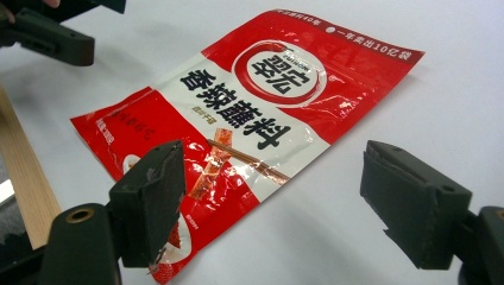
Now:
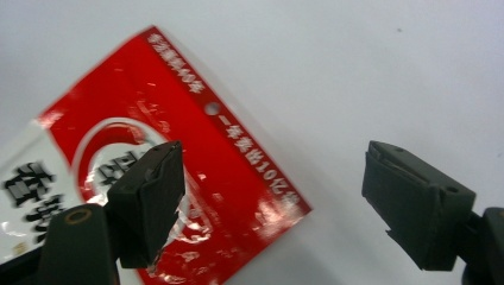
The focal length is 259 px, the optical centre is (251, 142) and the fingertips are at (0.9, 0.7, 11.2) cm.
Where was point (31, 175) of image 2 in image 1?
[200, 75]
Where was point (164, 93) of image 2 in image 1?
[295, 27]
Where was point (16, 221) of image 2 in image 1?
[192, 96]
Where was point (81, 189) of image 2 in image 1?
[239, 78]
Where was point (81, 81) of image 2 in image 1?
[231, 32]
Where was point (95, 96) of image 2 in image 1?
[244, 36]
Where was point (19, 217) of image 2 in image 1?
[194, 95]
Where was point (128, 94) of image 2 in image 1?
[269, 30]
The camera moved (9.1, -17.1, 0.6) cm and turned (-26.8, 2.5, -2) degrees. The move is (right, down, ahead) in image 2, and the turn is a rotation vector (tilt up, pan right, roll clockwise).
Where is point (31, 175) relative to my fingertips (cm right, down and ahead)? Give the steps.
In image 1: (200, 75)
Lens distortion: small
Without the rotation = (200, 75) rotated by (26.8, -2.5, 2) degrees = (177, -90)
Shift in y = -90 - 175 = -265 px
Pixels from centre = -90 - 142 = -232 px
Depth = (focal length × move down - pixels from centre × move ahead) / shift = (259 × (-17.1) - (-232) × 0.6) / (-265) = (-4428.9 - (-139.2)) / (-265) = -4289.7 / (-265) = 16.2 cm
Right of the camera = (x - centre x) × depth / focal length = (31 - 251) × 16.2 / 259 = -13.8 cm
Down from the camera = (y - centre y) × depth / focal length = (175 - 142) × 16.2 / 259 = 2.1 cm
From the fingertips = (right, down, depth) - fingertips = (-13.8, 2.1, 16.2) - (0.9, 0.7, 11.2) = (-14.7, 1.4, 5.0) cm
Between the fingers? no
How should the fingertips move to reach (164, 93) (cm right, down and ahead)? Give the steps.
In image 1: (295, 27)
Lens distortion: small
Without the rotation = (295, 27) rotated by (26.8, -2.5, 2) degrees = (308, -170)
Shift in y = -170 - 93 = -263 px
Pixels from centre = -170 - 142 = -312 px
Depth = (focal length × move down - pixels from centre × move ahead) / shift = (259 × (-17.1) - (-312) × 0.6) / (-263) = (-4428.9 - (-187.2)) / (-263) = -4241.7 / (-263) = 16.1 cm
Right of the camera = (x - centre x) × depth / focal length = (164 - 251) × 16.1 / 259 = -5.4 cm
Down from the camera = (y - centre y) × depth / focal length = (93 - 142) × 16.1 / 259 = -3.0 cm
From the fingertips = (right, down, depth) - fingertips = (-5.4, -3.0, 16.1) - (0.9, 0.7, 11.2) = (-6.3, -3.7, 4.9) cm
Between the fingers? no
